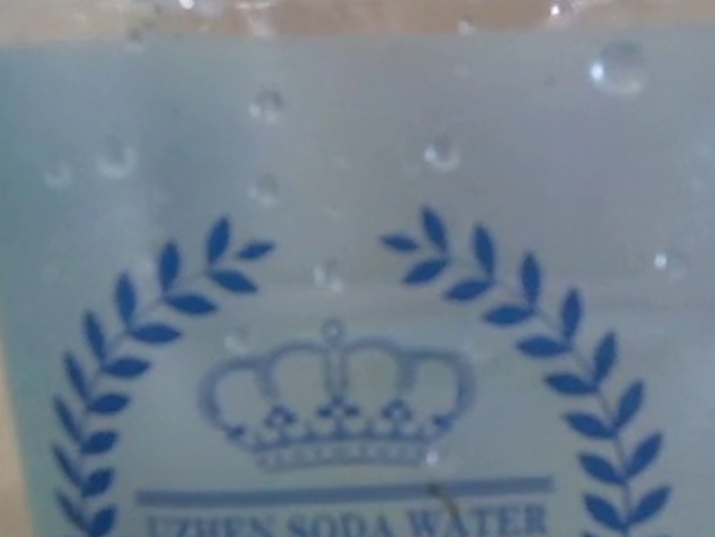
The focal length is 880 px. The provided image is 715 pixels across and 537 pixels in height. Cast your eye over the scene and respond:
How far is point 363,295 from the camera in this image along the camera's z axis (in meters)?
0.053

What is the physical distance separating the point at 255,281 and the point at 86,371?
0.039 feet

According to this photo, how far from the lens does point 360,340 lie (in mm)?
54

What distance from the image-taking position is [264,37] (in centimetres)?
5.4

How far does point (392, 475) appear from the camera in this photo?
0.176 feet

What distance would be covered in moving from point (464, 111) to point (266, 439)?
2.3 cm

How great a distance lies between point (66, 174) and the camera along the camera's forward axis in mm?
55

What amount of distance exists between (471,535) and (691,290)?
0.067 ft

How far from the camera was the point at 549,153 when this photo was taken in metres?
0.052

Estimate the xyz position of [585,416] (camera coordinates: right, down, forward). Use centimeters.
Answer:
(1.4, 0.9, 5.3)

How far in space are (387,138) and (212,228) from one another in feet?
0.039

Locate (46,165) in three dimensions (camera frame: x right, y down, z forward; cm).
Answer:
(-1.9, -0.6, 5.6)

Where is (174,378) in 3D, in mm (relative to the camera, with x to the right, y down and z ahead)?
(-11, 7, 55)

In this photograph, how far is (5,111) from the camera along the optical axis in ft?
0.187

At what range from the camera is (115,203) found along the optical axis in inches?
2.16

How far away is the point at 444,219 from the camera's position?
0.172ft
